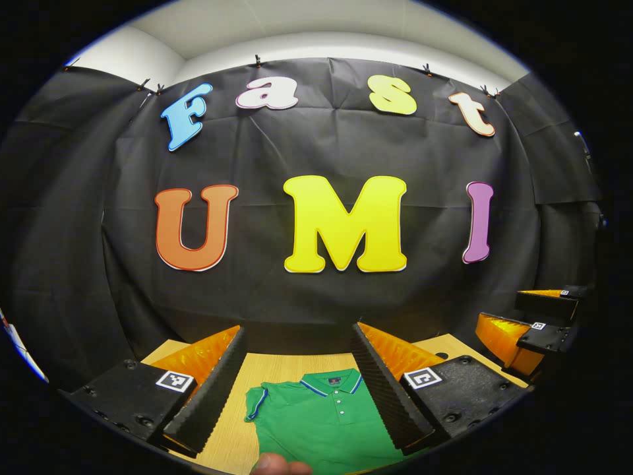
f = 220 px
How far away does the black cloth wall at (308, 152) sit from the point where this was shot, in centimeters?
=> About 56.9 centimeters from the camera.
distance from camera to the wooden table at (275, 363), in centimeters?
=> Estimated at 51.7 centimeters.
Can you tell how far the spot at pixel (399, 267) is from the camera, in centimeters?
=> Around 56.6 centimeters.
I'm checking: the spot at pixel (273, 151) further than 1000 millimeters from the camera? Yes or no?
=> No.
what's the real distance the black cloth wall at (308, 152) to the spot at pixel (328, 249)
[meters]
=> Around 0.324 meters.
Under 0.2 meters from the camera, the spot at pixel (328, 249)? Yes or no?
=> No.
